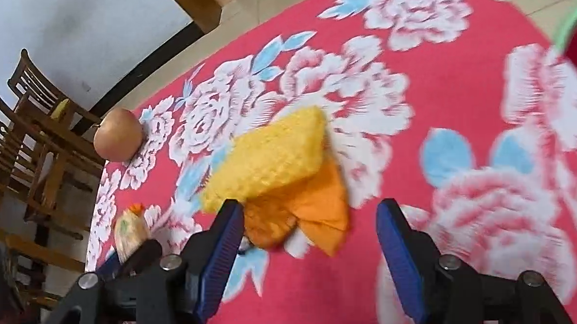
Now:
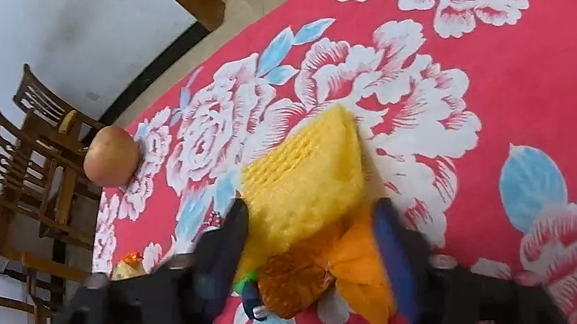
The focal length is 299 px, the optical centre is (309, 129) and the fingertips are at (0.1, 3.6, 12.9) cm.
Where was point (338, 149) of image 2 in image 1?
[309, 133]
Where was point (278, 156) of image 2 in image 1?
[263, 134]
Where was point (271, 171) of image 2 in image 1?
[257, 146]
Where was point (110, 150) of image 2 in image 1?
[120, 127]
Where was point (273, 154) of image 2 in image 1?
[259, 133]
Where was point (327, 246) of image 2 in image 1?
[294, 195]
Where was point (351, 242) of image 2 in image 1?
[311, 192]
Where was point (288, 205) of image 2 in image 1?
[268, 169]
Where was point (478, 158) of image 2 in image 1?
[408, 136]
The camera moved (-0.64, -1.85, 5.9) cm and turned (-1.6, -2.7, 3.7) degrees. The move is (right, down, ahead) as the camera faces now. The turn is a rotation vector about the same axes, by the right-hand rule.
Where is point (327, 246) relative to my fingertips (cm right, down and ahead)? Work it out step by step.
Match in image 1: (294, 195)
Lens distortion: too large to triangulate
Depth by eye ~ 12.3 cm
Right of the camera ~ 0.8 cm
Down from the camera ~ 5.1 cm
Offset = (right, down, depth) - fingertips = (0.8, 5.1, 12.3) - (0.1, 3.6, 12.9) = (0.7, 1.5, -0.6) cm
Between the fingers? maybe
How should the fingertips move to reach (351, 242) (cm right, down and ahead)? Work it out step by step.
Match in image 1: (311, 192)
Lens distortion: too large to triangulate
Depth by eye ~ 12.1 cm
Right of the camera ~ 1.8 cm
Down from the camera ~ 4.8 cm
Offset = (right, down, depth) - fingertips = (1.8, 4.8, 12.1) - (0.1, 3.6, 12.9) = (1.7, 1.2, -0.8) cm
Between the fingers? yes
